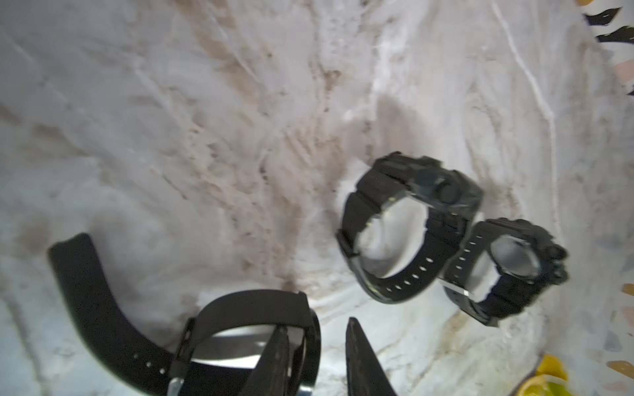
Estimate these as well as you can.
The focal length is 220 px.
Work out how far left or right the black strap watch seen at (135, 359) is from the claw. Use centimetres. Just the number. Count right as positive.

-7.3

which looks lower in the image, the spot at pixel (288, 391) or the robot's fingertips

the spot at pixel (288, 391)

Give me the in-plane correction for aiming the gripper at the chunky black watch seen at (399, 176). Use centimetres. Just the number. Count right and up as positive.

[4.0, 5.3]

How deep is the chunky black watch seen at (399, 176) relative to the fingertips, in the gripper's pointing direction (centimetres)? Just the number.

3.4

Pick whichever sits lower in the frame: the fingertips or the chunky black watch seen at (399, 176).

the fingertips

